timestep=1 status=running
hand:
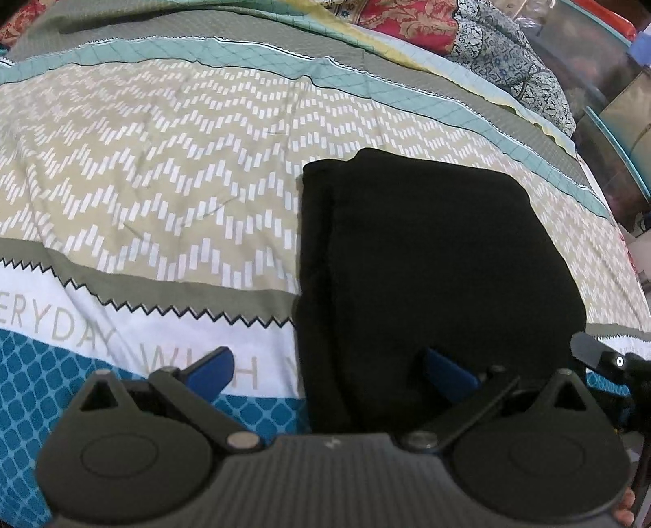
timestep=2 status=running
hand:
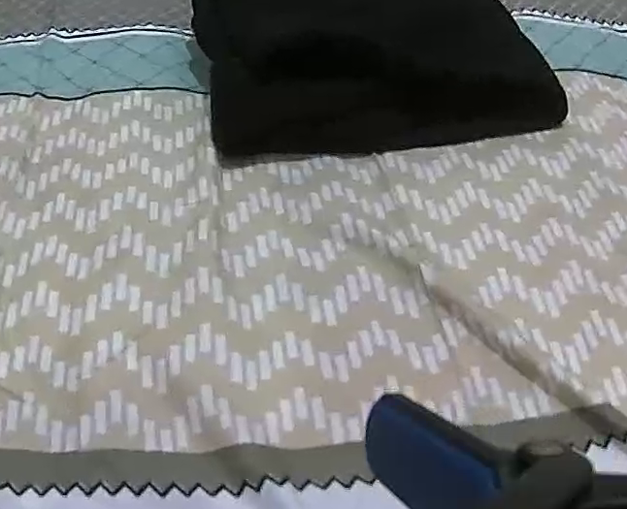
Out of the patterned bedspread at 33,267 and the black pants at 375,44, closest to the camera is the patterned bedspread.
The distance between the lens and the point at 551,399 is 301 mm.
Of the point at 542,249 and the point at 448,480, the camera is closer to the point at 448,480.
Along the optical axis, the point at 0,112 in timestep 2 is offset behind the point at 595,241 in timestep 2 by 59 mm.
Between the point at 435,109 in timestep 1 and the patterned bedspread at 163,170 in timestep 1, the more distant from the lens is the point at 435,109 in timestep 1.
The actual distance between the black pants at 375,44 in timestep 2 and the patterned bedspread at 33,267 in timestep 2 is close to 223 mm.
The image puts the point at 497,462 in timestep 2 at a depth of 104 mm.
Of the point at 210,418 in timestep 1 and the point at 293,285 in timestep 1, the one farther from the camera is the point at 293,285 in timestep 1.
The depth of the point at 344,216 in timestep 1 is 182 mm.
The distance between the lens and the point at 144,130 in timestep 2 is 423 mm.
